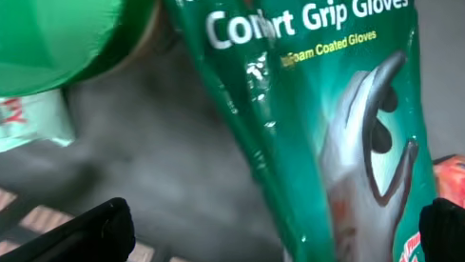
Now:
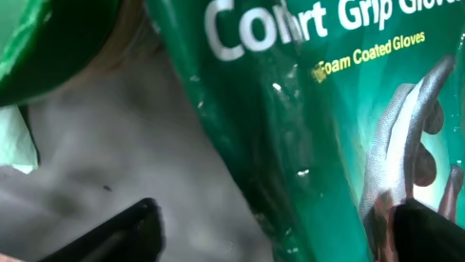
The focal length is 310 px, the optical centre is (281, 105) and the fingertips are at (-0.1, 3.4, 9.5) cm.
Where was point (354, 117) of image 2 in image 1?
[318, 95]
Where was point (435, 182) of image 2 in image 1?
[391, 151]
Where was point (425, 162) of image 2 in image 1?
[381, 133]
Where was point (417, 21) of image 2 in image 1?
[369, 22]
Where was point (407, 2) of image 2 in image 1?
[359, 8]
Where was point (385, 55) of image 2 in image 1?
[342, 49]
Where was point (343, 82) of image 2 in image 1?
[309, 68]
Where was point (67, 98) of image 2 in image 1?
[100, 84]
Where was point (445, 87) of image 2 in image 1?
[398, 75]
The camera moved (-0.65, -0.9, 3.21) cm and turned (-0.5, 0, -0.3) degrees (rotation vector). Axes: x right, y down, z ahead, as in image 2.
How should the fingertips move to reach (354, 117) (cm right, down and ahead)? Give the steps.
Same point in image 1: (318, 95)
Lens distortion: small
With the camera's turn undone = (318, 95) rotated by (0.5, 0, 0.3) degrees = (318, 92)
Shift in x = 318 - 354 = -36 px
Pixels from centre = 318 - 281 = 37 px
Depth = (focal length * move right - pixels from centre * move ahead) / shift = (310 * (-0.65) - 37 * 3.21) / (-36) = (-201.5 - 118.77) / (-36) = -320.27 / (-36) = 8.9 cm
Right of the camera = (x - centre x) * depth / focal length = (354 - 281) * 8.9 / 310 = 2.1 cm
Down from the camera = (y - centre y) * depth / focal length = (117 - 105) * 8.9 / 310 = 0.3 cm
From the fingertips = (right, down, depth) - fingertips = (2.1, 0.3, 8.9) - (-0.1, 3.4, 9.5) = (2.2, -3.1, -0.6) cm
Between the fingers? no
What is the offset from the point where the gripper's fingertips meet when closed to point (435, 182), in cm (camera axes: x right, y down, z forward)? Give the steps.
Same point in image 1: (391, 151)
Lens distortion: small
With the camera's turn undone = (391, 151) rotated by (0.5, 0, 0.3) degrees = (391, 149)
Shift in x = 391 - 435 = -44 px
Pixels from centre = 391 - 281 = 110 px
Depth = (focal length * move right - pixels from centre * move ahead) / shift = (310 * (-0.65) - 110 * 3.21) / (-44) = (-201.5 - 353.1) / (-44) = -554.6 / (-44) = 12.6 cm
Right of the camera = (x - centre x) * depth / focal length = (435 - 281) * 12.6 / 310 = 6.3 cm
Down from the camera = (y - centre y) * depth / focal length = (182 - 105) * 12.6 / 310 = 3.1 cm
From the fingertips = (right, down, depth) - fingertips = (6.3, 3.1, 12.6) - (-0.1, 3.4, 9.5) = (6.4, -0.3, 3.1) cm
Between the fingers? no
